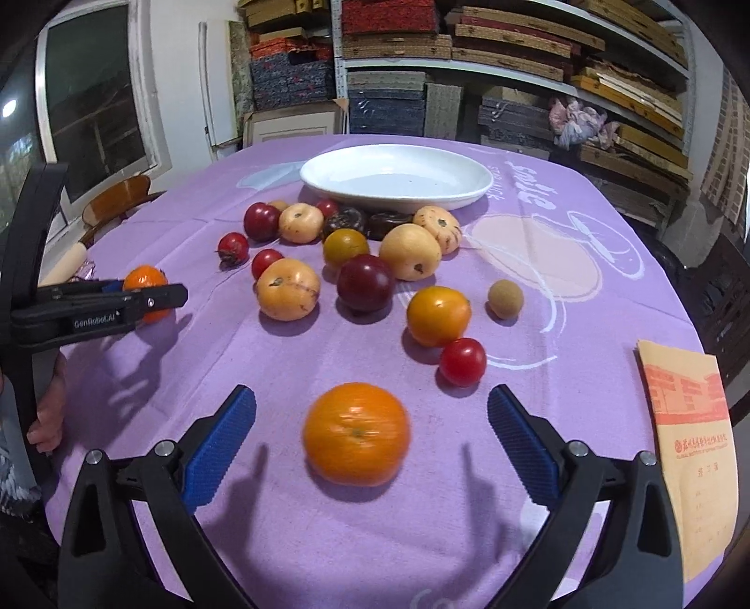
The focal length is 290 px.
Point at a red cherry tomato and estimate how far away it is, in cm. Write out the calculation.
Pixel: (464, 358)
Opposite edges: (450, 383), (476, 340)
Size in pixels = √((476 − 450)² + (383 − 340)²) = 50 px
Physical size ≈ 2.8 cm
Distance = focal length × physical size ÷ size in pixels = 290 × 2.8 ÷ 50 = 16.2 cm
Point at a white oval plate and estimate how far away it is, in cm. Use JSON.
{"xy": [404, 178], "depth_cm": 39.1}
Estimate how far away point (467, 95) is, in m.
1.11
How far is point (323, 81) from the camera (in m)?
1.21
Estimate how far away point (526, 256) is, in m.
0.26
